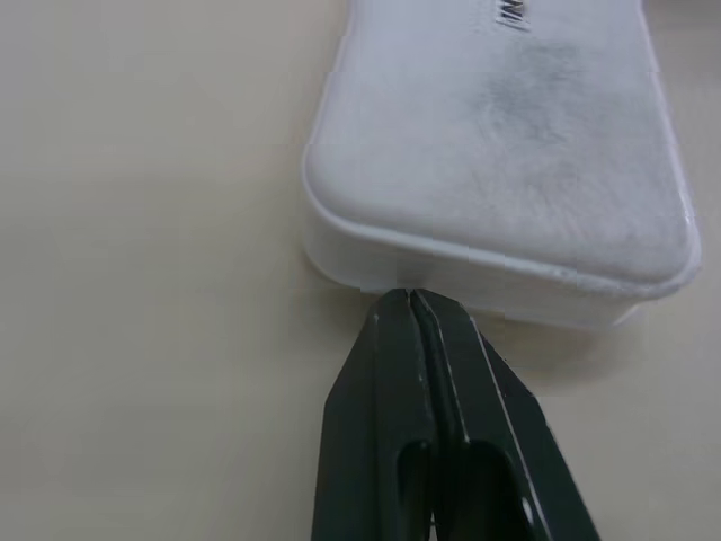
| nearer item, the spot at pixel column 453, row 42 vs the spot at pixel column 666, row 262 | spot at pixel column 666, row 262 |
| nearer item, the spot at pixel column 571, row 44 vs the spot at pixel column 525, row 179 | spot at pixel column 525, row 179 |
| depth reading for the spot at pixel column 581, row 27 (cm) | 11.8 |
| the spot at pixel column 623, row 118 depth value (cm) | 10.3 |
| depth to the spot at pixel column 314, row 248 (cm) | 9.9 |
| distance between the spot at pixel column 623, row 118 and the spot at pixel column 666, row 262 (cm) | 3.8 |
